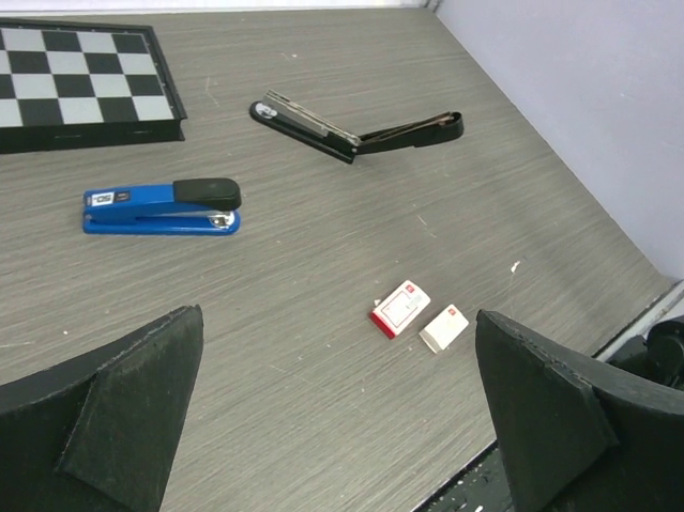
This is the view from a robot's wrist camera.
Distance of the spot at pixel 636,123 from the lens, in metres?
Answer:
0.741
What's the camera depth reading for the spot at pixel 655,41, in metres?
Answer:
0.686
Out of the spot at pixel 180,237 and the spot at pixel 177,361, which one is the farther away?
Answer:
spot at pixel 180,237
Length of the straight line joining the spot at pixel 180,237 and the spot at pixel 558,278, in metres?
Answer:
0.512
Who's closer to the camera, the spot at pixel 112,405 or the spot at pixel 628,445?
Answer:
spot at pixel 628,445
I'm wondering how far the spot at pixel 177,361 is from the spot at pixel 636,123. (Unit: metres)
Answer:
0.843
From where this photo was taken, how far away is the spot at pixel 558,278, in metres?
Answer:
0.657
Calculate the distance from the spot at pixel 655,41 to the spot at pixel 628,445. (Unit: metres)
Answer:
0.830
